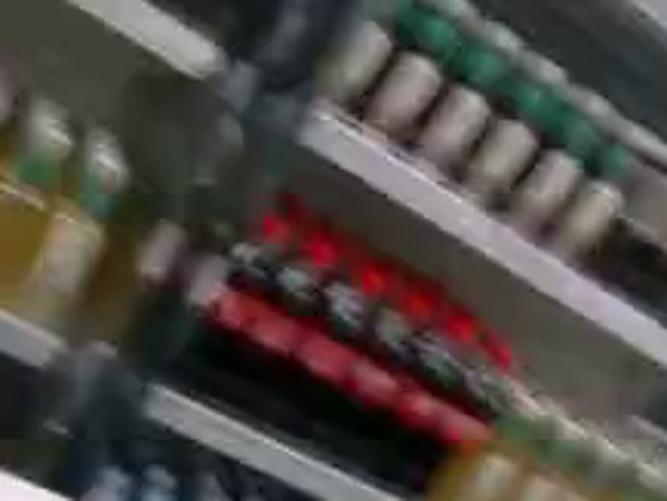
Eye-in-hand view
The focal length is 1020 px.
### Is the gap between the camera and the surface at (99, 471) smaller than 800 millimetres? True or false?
false

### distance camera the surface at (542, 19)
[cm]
142 centimetres

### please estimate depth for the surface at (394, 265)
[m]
1.41 metres

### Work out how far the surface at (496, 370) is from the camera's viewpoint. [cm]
131 centimetres

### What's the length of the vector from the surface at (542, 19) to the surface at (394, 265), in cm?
38 centimetres

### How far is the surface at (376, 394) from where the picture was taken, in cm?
125 centimetres

